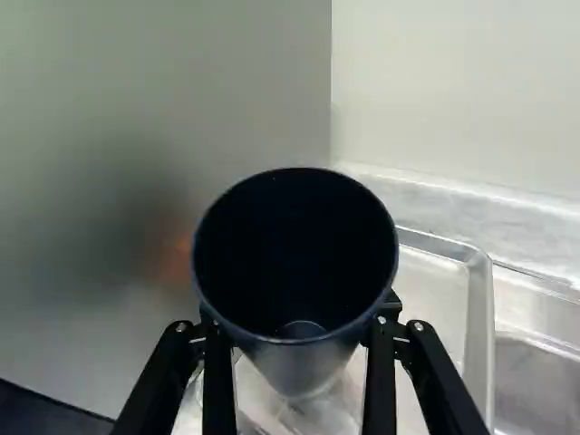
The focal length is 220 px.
How do the dark cup near (299, 245) and the shallow metal tray near (480, 317) compare, which is closer to the camera?
The dark cup.
Determine whether the spot at (217, 128) is positioned at a distance of less than 0.095 m from the camera.
No.
Nearer to camera: the spot at (101, 52), or the spot at (289, 325)?
The spot at (101, 52).
Tell me the distance from the camera to the spot at (133, 153). Give it in m.
0.111 m.
